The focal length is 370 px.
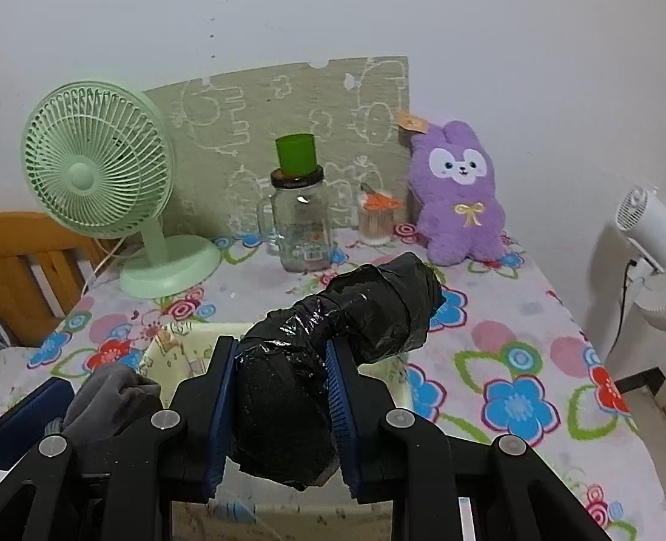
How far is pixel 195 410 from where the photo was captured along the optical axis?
8.0 centimetres

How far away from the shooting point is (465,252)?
49.9 centimetres

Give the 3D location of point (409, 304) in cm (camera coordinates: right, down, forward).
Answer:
(2.7, 1.2, 13.0)

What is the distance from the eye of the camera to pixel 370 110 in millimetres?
541

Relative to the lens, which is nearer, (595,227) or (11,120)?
(11,120)

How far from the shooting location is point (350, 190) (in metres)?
0.61

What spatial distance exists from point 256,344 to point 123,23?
61.3 centimetres

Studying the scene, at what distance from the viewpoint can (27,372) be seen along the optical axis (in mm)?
352

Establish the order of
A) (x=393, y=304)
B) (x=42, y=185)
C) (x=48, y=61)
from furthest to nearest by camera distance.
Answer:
(x=48, y=61)
(x=42, y=185)
(x=393, y=304)

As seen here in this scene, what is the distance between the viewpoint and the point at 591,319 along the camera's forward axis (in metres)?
0.78

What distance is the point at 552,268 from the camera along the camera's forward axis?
2.289 feet

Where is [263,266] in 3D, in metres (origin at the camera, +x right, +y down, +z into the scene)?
(-0.102, -0.006, 0.546)

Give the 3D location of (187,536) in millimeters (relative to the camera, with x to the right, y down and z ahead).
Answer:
(-88, 179, 188)

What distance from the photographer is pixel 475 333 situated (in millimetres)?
390

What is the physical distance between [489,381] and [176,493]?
332mm

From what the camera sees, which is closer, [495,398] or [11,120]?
[495,398]

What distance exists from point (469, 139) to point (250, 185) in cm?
36.2

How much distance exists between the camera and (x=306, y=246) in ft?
1.64

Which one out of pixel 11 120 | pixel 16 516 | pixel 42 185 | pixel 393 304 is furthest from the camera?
pixel 11 120

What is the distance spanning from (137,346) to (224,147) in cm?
34.2

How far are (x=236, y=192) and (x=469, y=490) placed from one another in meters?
0.60

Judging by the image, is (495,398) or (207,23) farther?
(207,23)

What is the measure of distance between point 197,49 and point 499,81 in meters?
0.49
